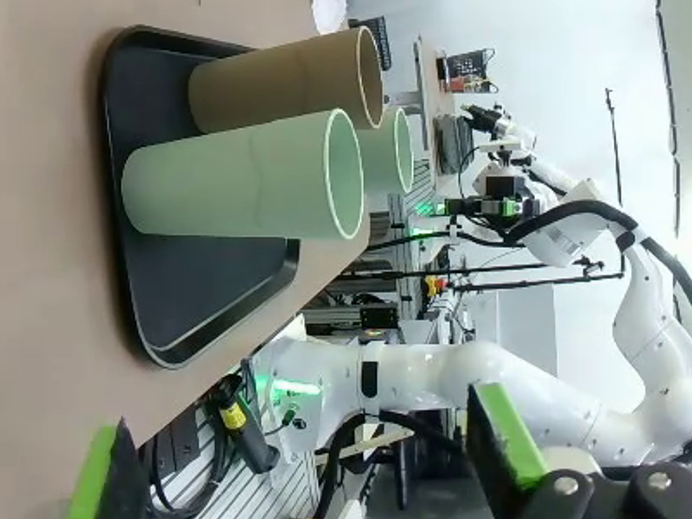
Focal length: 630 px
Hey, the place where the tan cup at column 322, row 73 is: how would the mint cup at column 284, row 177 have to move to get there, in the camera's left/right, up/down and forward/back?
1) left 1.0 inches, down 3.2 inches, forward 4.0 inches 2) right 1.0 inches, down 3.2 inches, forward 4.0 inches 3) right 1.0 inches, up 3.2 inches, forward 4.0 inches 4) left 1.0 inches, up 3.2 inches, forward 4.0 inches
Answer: 3
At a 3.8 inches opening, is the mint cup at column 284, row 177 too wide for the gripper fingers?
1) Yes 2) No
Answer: 2
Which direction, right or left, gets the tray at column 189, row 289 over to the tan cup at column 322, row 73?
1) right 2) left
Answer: 1
